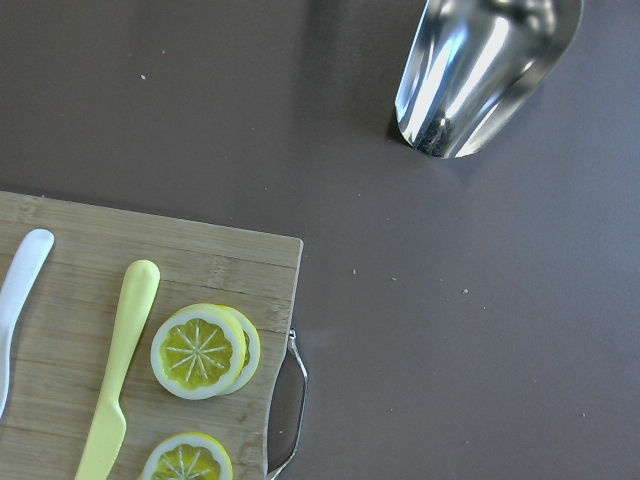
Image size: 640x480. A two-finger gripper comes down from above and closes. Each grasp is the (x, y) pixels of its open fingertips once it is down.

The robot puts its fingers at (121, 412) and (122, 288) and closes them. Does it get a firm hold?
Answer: No

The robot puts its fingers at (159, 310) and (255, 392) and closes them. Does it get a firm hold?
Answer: Yes

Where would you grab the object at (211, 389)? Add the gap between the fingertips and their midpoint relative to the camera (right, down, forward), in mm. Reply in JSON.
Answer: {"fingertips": [[167, 299], [248, 402]], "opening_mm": 86, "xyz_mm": [-74, 74, 304]}

